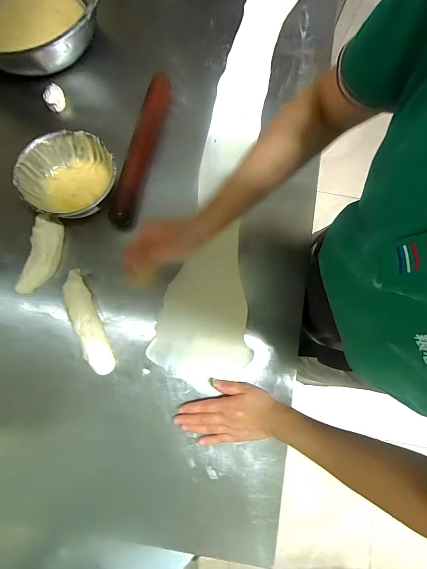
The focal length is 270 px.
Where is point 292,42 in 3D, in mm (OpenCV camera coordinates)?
(175, -539, 590)

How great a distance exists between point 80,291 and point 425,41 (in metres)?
0.51

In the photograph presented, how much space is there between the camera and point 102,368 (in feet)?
1.49

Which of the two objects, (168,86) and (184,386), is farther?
(168,86)

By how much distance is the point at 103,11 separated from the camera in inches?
24.36

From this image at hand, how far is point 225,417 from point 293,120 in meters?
0.44

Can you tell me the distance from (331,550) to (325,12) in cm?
190.1

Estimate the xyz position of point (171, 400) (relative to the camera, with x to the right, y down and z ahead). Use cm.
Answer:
(-7.4, 20.3, 46.4)

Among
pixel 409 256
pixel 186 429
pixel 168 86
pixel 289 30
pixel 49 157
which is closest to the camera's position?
pixel 409 256

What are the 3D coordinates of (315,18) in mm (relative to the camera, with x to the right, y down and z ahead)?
(230, -599, 597)

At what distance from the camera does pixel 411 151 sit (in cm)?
19.2

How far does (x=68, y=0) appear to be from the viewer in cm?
59.5

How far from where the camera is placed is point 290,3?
60.3cm

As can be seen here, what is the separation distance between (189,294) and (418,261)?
1.199 feet

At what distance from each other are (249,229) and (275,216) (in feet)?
0.20

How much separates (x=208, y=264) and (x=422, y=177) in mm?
354

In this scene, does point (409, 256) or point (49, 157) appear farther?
point (49, 157)

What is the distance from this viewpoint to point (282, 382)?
1.549 ft

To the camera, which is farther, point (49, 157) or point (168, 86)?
point (168, 86)

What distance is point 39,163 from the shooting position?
1.577 ft

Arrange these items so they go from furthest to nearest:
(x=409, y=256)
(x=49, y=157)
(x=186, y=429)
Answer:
(x=49, y=157) → (x=186, y=429) → (x=409, y=256)

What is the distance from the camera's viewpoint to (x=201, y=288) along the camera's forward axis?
1.631 feet

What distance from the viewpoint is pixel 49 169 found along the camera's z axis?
0.50m
